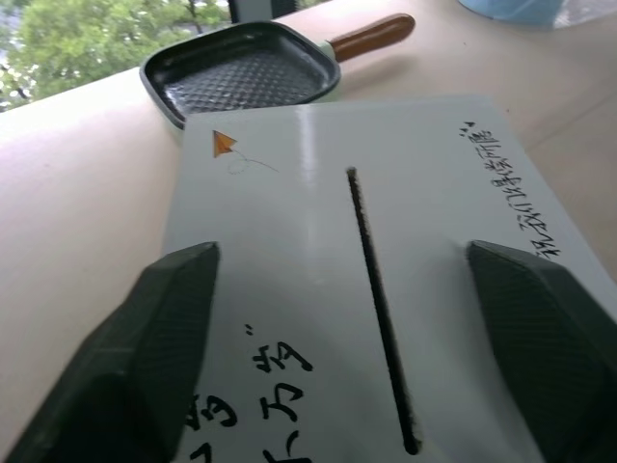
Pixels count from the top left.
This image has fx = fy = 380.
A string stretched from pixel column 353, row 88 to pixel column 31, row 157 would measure 32.7 centimeters.
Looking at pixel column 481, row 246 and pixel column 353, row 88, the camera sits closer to pixel column 481, row 246.
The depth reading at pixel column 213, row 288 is 9.8 centimeters.
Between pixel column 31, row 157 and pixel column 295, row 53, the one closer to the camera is pixel column 31, row 157.
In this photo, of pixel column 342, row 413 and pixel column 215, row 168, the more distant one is pixel column 215, row 168.
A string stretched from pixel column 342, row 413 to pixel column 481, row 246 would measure 5.6 centimeters.
